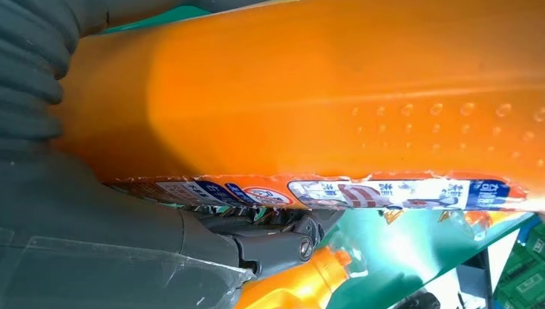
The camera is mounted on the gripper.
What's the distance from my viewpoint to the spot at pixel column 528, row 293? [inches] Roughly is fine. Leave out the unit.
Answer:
90
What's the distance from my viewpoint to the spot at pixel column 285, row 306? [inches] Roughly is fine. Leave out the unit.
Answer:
15
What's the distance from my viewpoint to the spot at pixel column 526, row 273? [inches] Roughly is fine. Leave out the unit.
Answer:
94
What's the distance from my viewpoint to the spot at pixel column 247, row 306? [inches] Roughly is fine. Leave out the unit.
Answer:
14
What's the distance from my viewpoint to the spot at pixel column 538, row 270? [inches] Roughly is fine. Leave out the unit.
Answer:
94
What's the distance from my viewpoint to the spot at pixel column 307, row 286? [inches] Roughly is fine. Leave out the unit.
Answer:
15
